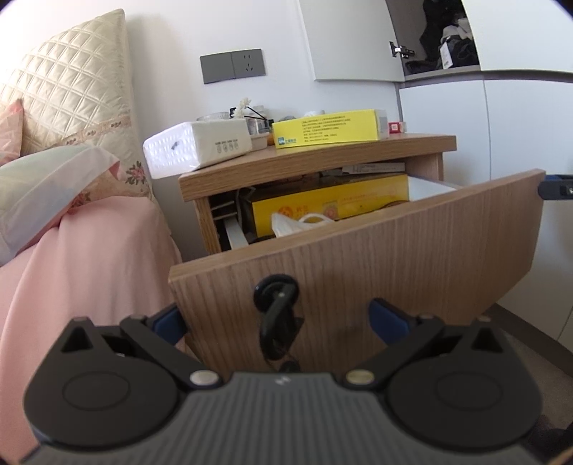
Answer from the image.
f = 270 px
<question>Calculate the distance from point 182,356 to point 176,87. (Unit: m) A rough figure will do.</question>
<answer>Just about 0.73 m.</answer>
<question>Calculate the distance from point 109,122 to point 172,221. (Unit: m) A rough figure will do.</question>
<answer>Just about 0.32 m.</answer>
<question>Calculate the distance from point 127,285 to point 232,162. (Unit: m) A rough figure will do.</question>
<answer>Just about 0.18 m.</answer>
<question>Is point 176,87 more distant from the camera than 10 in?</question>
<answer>yes</answer>
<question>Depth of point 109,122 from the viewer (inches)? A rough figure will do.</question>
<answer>Looks like 18 in.</answer>
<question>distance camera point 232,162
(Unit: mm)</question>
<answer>The camera is 305 mm from point 232,162.</answer>
